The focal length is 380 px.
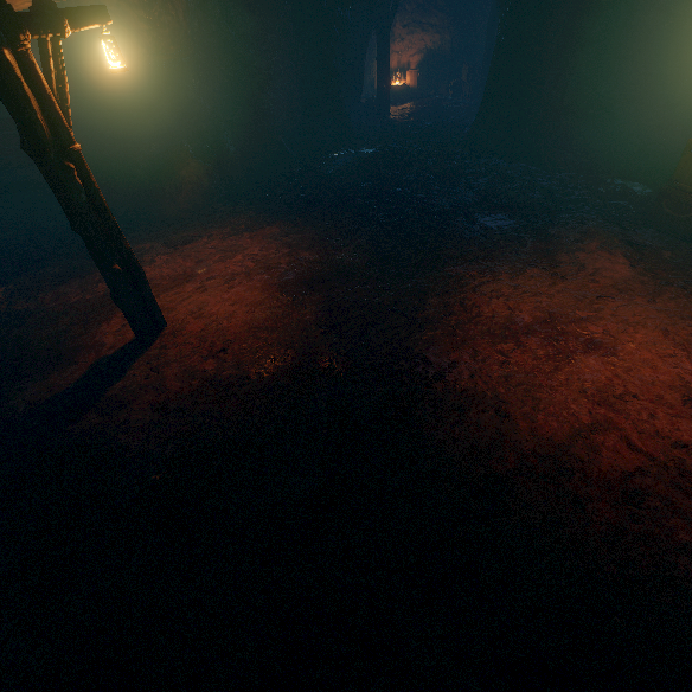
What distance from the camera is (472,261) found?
7.57 m

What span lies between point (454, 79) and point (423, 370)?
744 inches

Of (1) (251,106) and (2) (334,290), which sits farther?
(1) (251,106)

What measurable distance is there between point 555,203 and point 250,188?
8299mm

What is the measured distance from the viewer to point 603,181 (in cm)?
999

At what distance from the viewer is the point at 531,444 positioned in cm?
459

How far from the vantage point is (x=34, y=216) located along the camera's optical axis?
1011 centimetres

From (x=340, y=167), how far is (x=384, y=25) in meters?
7.52

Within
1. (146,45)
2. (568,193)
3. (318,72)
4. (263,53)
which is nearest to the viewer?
(146,45)

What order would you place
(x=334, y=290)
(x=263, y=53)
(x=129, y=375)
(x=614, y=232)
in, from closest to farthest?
1. (x=129, y=375)
2. (x=334, y=290)
3. (x=614, y=232)
4. (x=263, y=53)

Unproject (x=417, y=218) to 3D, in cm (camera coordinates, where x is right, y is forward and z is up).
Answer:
(166, 880, 297)

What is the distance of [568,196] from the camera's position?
9634 mm

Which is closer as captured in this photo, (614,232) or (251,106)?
(614,232)

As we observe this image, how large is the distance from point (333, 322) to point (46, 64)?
191 inches

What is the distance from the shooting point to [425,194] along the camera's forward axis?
10032mm

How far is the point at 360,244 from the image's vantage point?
27.1ft

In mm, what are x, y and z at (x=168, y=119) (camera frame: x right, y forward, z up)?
(-4914, 10376, 6304)

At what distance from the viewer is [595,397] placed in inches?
197

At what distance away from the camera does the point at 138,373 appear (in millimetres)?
5858

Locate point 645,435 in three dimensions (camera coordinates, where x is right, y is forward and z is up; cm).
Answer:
(355, 457, -106)

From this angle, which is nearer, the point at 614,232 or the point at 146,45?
the point at 614,232

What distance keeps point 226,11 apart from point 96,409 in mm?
10540

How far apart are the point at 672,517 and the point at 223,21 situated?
13.3 meters
